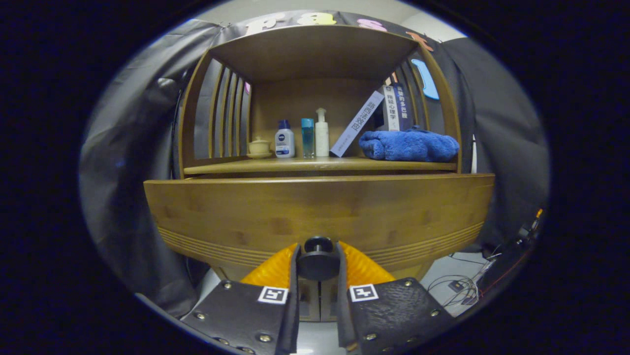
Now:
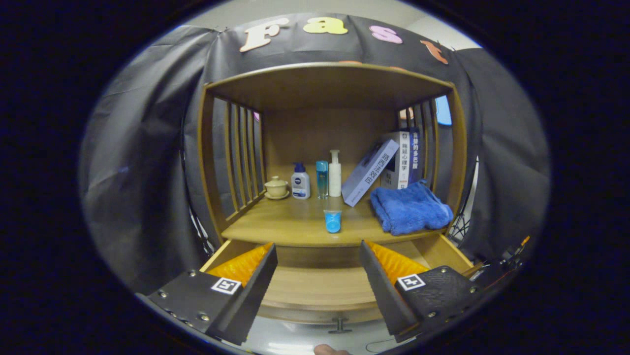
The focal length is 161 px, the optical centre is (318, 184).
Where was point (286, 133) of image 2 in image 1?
[274, 101]
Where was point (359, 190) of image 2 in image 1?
[345, 136]
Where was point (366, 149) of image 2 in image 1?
[355, 114]
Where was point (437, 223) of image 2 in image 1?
[442, 147]
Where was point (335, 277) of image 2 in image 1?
hidden
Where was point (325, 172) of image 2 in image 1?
[310, 129]
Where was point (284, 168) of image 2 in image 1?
[270, 132]
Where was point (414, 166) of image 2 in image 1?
[404, 116]
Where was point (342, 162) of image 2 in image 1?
[329, 122]
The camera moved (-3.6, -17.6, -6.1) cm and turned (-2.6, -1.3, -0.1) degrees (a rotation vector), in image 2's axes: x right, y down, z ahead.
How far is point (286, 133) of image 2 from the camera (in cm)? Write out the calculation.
In image 1: (274, 101)
Lens distortion: too large to triangulate
Depth by eye ≈ 59.2 cm
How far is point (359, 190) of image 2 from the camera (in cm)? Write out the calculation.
In image 1: (345, 136)
Lens distortion: too large to triangulate
Depth by eye ≈ 46.0 cm
